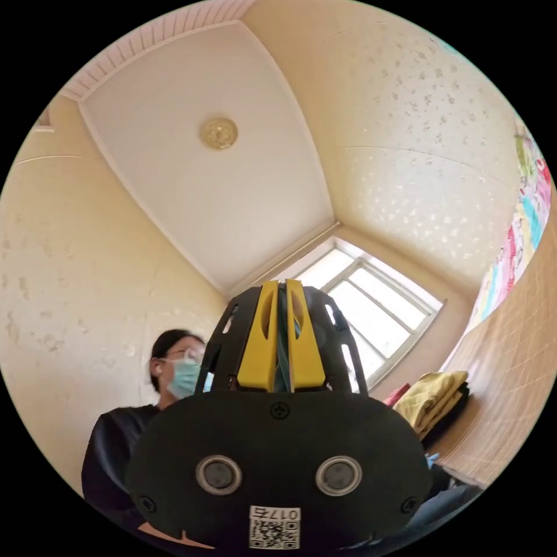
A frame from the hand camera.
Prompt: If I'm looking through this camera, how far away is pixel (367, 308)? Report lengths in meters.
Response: 1.86 m.

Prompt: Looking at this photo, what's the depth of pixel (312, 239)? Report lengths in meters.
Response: 2.68 m.

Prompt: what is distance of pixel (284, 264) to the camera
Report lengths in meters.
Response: 2.64 m.

